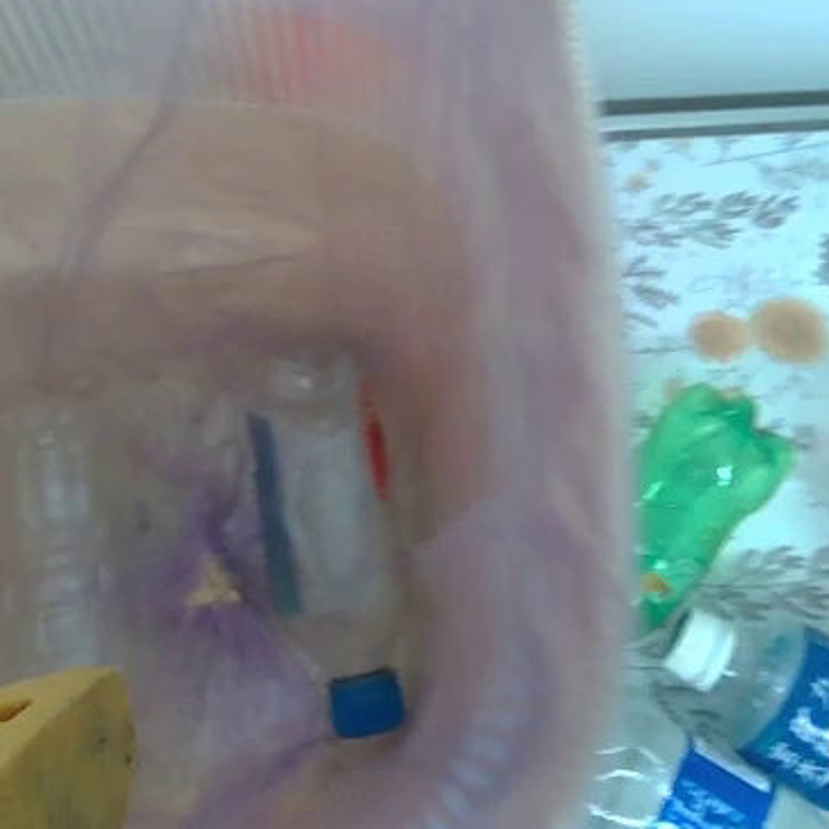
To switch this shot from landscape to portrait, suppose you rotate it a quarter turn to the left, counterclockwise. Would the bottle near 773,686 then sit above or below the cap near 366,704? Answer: above
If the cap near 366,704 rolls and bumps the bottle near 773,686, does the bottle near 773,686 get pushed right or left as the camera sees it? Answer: right
